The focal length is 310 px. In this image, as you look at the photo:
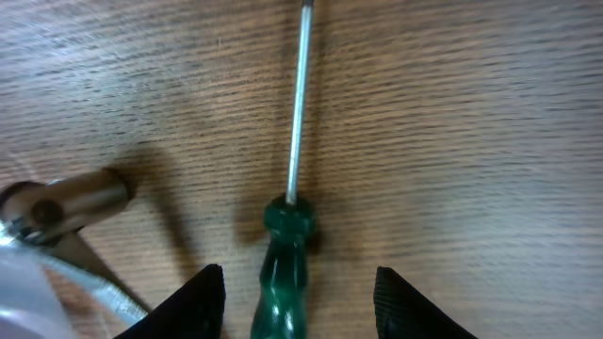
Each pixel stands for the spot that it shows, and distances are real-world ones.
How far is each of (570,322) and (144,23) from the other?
176 millimetres

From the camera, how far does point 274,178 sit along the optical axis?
3.91 inches

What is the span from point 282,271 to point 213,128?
0.05m

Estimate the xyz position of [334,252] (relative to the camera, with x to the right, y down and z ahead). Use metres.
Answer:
(0.013, 0.030, 0.108)

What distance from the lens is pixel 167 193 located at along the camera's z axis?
0.339 ft

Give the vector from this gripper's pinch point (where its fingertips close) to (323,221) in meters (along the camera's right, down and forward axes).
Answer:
(0.009, -0.017, 0.009)

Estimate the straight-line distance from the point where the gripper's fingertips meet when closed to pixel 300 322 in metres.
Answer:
0.02

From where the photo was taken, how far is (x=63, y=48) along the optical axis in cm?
8.9

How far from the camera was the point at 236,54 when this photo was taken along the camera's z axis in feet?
0.29

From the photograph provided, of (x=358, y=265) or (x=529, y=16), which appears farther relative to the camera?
(x=358, y=265)

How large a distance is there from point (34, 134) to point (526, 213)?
16.2 centimetres

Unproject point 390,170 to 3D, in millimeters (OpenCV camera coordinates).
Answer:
(29, 1, 96)

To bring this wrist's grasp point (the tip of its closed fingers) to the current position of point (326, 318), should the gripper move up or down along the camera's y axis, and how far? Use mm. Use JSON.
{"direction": "down", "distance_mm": 23}

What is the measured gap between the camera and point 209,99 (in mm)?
92

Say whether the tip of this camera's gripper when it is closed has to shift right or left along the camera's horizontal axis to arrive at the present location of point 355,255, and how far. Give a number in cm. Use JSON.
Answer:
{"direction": "right", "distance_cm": 2.0}

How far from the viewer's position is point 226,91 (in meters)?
0.09

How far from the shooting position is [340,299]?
0.375 ft

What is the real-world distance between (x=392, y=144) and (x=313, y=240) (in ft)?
0.14

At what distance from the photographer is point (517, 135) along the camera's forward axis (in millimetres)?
90

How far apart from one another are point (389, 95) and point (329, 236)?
0.165ft

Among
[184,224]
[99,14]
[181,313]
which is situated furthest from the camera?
[184,224]

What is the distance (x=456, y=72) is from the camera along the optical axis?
0.09 meters

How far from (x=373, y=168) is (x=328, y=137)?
0.02 meters

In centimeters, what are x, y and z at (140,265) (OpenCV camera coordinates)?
(-5.9, 3.6, 11.4)

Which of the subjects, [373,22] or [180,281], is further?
[180,281]

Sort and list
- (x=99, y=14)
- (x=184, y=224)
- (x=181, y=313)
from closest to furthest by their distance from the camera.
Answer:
(x=181, y=313), (x=99, y=14), (x=184, y=224)

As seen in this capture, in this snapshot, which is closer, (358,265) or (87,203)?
(87,203)
